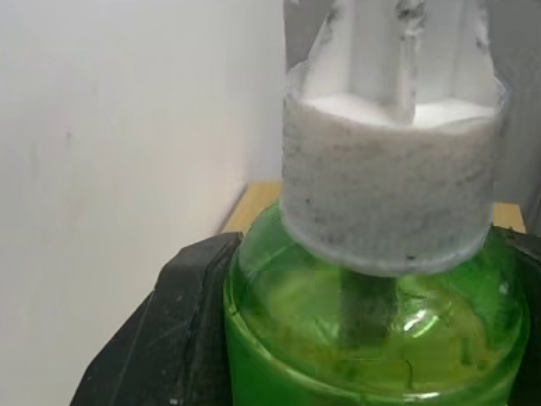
### Camera-to-point x=205, y=350 range?
1: 140 mm 2: 67 mm
2

### Please verify whether the lens is less than 160 mm from the green liquid bottle at x=378, y=385.
1: No 2: Yes
2

### Please tell me the depth of point x=470, y=92 as seen from the camera.
1: 30 mm 2: 15 mm 3: 57 mm 4: 111 mm
3

### Let me know the depth of point x=377, y=341.
1: 64 mm 2: 15 mm 3: 31 mm
1

### Please compute the straight-line distance between the green liquid bottle at x=378, y=385 and point x=360, y=236.
19 mm

### I'm wondering how far point x=487, y=189 is from point x=377, y=341.
1: 22 mm 2: 38 mm
1

### Work out how far point x=360, y=236 is from the camera's viewpoint.
1: 273 mm 2: 128 mm 3: 60 mm 4: 28 mm
3

